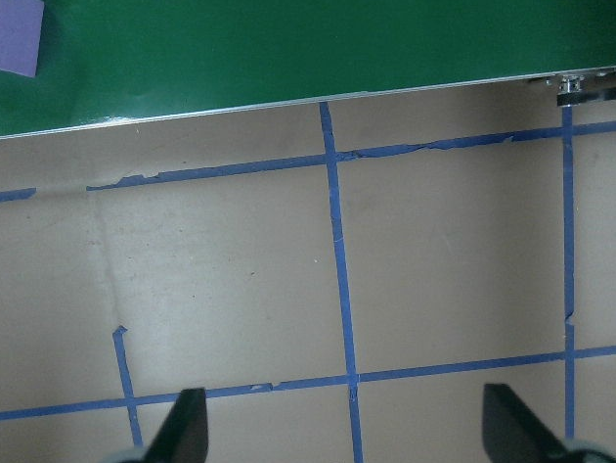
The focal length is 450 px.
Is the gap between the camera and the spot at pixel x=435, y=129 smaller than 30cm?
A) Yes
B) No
B

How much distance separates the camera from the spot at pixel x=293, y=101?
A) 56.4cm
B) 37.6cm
B

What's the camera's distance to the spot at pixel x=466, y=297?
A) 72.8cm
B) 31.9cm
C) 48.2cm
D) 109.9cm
C

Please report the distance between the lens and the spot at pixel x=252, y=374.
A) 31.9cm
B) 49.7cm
B

